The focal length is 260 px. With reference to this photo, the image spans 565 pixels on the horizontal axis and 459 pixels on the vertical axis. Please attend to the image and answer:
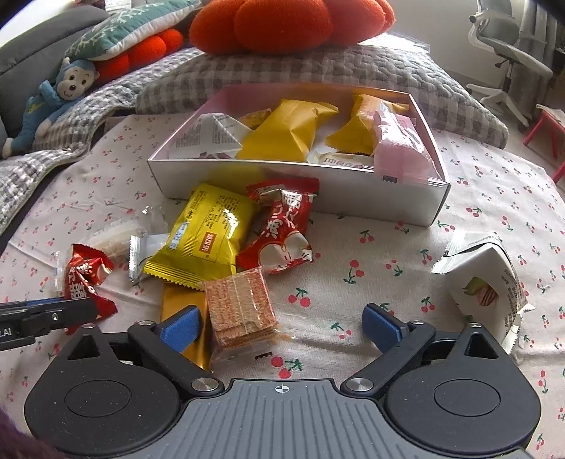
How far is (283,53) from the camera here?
314mm

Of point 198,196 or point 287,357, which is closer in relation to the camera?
point 287,357

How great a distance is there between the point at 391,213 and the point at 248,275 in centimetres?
12.1

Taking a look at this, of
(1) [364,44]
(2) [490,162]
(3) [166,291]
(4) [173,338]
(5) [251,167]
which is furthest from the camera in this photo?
(1) [364,44]

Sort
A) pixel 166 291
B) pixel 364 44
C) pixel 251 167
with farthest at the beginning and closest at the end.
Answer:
pixel 364 44
pixel 251 167
pixel 166 291

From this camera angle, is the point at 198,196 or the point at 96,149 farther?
the point at 96,149

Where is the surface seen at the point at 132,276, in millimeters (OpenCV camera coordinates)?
(-116, 25, 179)

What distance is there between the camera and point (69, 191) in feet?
0.952

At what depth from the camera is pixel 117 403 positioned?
0.043 m

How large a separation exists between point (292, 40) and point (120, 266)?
0.347 meters

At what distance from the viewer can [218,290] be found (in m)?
0.143

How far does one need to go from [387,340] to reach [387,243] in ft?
0.338

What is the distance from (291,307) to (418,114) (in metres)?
0.241

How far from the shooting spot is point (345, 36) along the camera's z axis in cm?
29.3

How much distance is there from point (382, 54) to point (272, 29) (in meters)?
0.180

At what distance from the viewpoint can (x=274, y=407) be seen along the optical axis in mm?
50

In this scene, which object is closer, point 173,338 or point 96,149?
point 173,338

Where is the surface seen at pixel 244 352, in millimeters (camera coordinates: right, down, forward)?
(-21, 61, 139)

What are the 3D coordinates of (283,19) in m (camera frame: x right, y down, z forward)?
(0.000, -0.300, 0.257)

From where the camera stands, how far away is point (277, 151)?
0.740 feet

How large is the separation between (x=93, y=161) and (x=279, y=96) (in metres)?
0.304

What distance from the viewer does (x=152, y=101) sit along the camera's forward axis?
0.376m

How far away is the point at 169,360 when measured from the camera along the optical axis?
0.066 meters
